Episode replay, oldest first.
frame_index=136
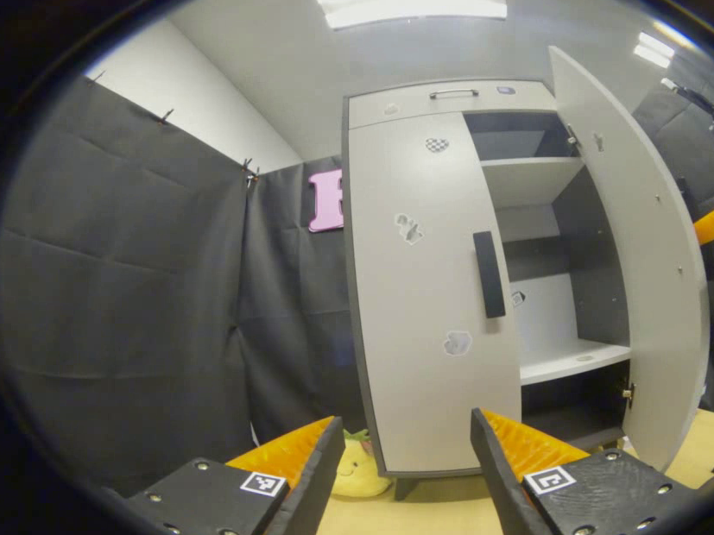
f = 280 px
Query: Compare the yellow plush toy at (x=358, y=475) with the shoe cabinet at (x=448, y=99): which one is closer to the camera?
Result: yellow plush toy
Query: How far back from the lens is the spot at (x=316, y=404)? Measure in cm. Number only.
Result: 99.1
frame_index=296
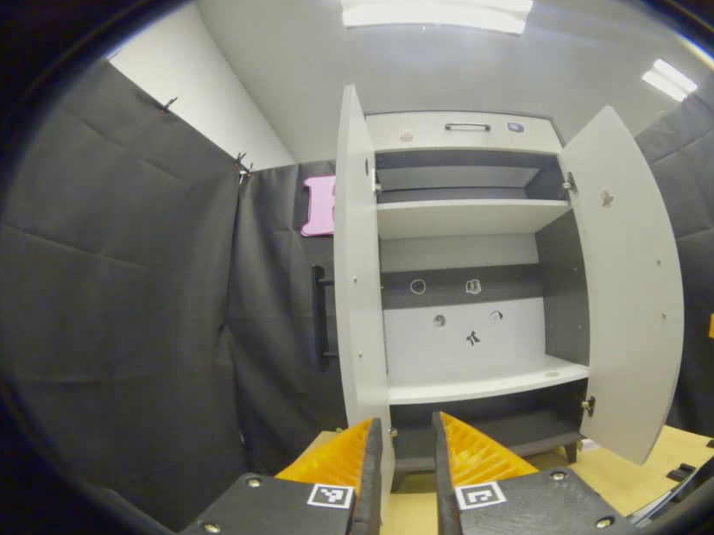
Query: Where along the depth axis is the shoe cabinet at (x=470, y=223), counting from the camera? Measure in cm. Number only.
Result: 65.0
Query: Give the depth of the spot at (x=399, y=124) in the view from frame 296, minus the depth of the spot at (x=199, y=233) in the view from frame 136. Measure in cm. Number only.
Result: -38.3
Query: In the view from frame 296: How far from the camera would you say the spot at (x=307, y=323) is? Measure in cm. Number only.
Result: 105.9
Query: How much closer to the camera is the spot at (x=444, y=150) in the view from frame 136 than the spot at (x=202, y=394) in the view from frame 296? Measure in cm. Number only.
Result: 28.6
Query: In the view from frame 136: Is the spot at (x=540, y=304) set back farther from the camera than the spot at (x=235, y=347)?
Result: nope
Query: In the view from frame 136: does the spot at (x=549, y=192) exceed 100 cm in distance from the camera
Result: nope
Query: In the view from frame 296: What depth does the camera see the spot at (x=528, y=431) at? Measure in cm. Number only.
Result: 50.9
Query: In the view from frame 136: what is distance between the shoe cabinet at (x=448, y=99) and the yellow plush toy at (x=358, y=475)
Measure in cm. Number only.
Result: 98.6
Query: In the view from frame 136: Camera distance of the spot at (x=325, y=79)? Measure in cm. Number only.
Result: 173.4
